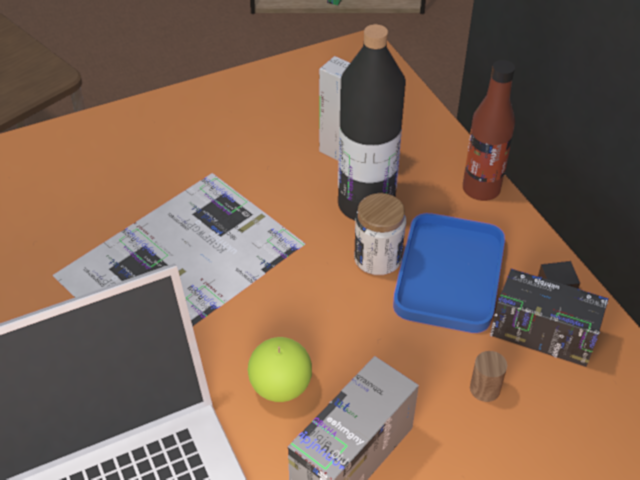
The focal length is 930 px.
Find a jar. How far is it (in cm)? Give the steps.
Pixel: (379, 234)
Edge pixels: (378, 274), (381, 194)
Size in the image = sqrt((381 - 378)**2 + (274 - 194)**2) = 80 px
True size ~ 11.5 cm
Depth = focal length * true size / size in the image = 930 * 11.5 / 80 = 133.7 cm
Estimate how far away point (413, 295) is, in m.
1.293
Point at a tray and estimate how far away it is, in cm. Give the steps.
Pixel: (449, 273)
Edge pixels: (402, 263), (497, 281)
Size in the image = sqrt((497 - 402)**2 + (281 - 263)**2) = 97 px
True size ~ 13.6 cm
Depth = focal length * true size / size in the image = 930 * 13.6 / 97 = 130.4 cm
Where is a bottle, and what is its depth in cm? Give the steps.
Pixel: (370, 123)
Edge pixels: (339, 122), (401, 123)
Size in the image = sqrt((401 - 339)**2 + (123 - 122)**2) = 62 px
True size ~ 8.5 cm
Depth = focal length * true size / size in the image = 930 * 8.5 / 62 = 127.5 cm
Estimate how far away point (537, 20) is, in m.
1.632
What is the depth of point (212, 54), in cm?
304.5
